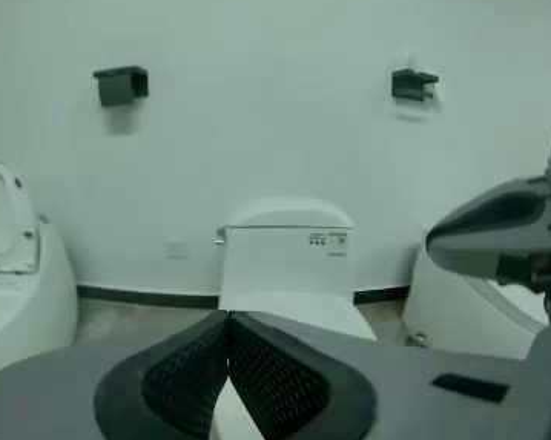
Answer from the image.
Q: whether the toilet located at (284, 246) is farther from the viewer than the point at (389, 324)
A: Nope
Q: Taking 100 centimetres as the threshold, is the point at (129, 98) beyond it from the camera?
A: Nope
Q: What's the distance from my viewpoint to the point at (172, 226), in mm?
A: That's 930 millimetres.
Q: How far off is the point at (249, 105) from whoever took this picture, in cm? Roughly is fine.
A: 79 centimetres or so.
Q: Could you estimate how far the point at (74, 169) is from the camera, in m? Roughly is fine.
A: I'd say 0.74 metres.
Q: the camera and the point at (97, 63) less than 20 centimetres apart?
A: Nope
